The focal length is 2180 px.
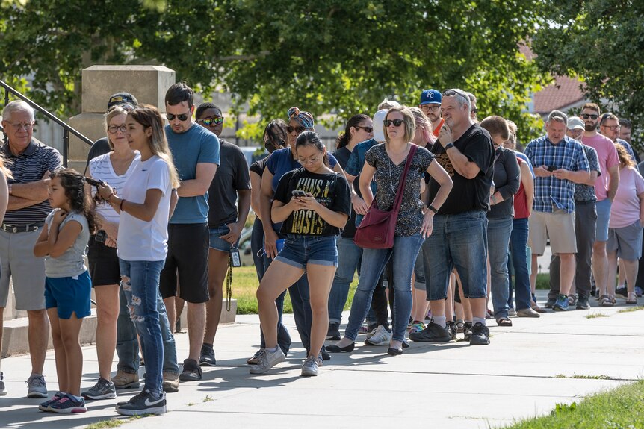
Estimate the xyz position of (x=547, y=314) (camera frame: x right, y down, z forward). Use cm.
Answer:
(245, 109, 2375)

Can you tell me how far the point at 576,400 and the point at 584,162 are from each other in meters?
11.5

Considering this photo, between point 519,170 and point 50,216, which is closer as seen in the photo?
point 50,216

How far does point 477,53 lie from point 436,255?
37593 mm

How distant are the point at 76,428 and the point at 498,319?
33.7 ft

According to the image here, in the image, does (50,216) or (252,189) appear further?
(252,189)

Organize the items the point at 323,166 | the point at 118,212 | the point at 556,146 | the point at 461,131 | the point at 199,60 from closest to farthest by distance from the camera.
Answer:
the point at 118,212, the point at 323,166, the point at 461,131, the point at 556,146, the point at 199,60

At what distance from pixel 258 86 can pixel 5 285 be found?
142 ft

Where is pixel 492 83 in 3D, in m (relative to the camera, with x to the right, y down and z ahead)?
(5.18, -3.99, 66.19)

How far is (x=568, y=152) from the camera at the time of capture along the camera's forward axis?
24078mm

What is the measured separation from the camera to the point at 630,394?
41.2ft

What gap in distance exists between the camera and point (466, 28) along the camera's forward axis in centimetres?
5572

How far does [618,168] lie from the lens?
1021 inches

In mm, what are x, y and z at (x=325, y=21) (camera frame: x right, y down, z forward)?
(79, -4560, 51375)

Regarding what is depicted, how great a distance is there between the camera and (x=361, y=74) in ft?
183

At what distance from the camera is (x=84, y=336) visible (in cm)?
1850

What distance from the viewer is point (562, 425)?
35.0 feet

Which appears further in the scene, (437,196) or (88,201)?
(437,196)

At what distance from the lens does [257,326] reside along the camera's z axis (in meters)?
22.0

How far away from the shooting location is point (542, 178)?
79.8ft

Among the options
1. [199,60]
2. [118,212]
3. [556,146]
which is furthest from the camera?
[199,60]

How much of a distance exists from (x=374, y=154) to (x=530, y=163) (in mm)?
6904

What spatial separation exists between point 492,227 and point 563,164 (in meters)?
2.61
